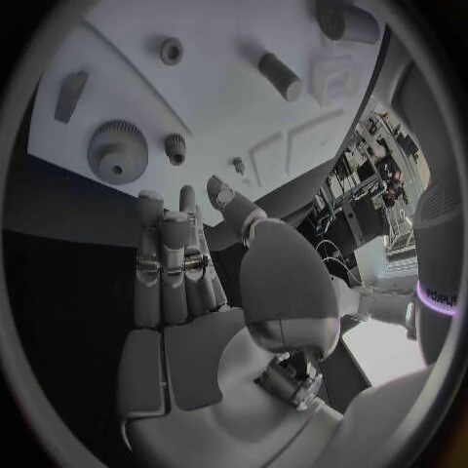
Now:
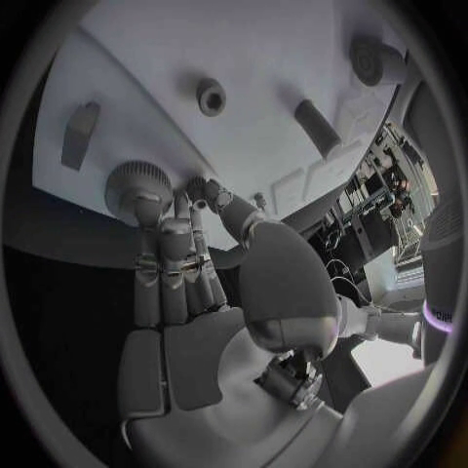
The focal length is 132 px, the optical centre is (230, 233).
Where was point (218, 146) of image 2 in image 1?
[187, 100]
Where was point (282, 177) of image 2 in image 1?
[260, 141]
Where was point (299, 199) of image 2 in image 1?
[283, 170]
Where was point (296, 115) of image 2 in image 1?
[261, 68]
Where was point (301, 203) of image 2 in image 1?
[286, 175]
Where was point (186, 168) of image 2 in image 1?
[161, 124]
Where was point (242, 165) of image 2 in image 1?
[213, 121]
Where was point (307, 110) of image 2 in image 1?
[270, 62]
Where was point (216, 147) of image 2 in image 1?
[185, 101]
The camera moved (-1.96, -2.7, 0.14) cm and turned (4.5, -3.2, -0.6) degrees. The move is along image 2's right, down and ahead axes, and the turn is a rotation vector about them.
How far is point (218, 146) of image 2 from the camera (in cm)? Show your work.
In image 1: (187, 100)
Lens distortion: too large to triangulate
Depth by eye ≈ 8.6 cm
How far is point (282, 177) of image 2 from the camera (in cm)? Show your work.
In image 1: (260, 141)
Lens distortion: too large to triangulate
Depth by eye ≈ 16.5 cm
